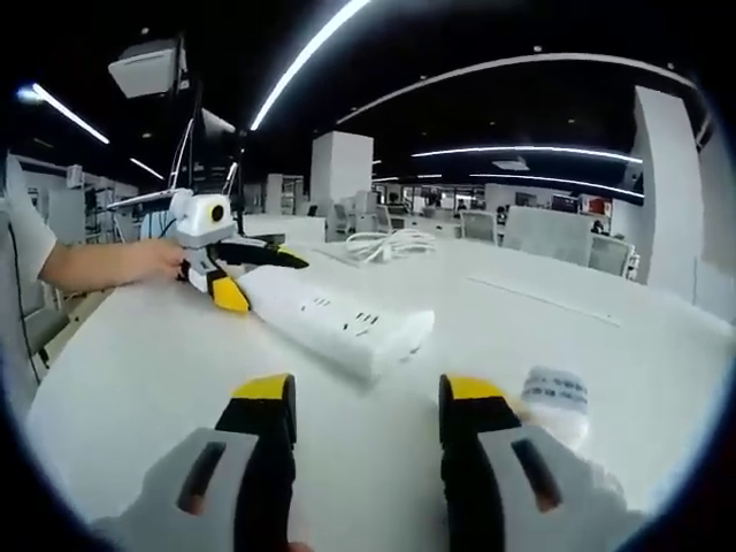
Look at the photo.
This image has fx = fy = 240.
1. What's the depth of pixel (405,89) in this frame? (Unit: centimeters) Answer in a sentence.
The camera sees pixel (405,89) at a depth of 262.0 cm.
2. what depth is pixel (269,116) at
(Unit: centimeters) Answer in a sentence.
The distance between the lens and pixel (269,116) is 349.6 cm.
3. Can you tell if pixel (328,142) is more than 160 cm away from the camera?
yes
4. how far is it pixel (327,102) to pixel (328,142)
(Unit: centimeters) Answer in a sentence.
distance from pixel (327,102) to pixel (328,142) is roughly 71.7 cm
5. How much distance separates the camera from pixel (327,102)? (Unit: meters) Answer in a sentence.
The depth of pixel (327,102) is 3.206 m.
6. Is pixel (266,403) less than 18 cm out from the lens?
yes
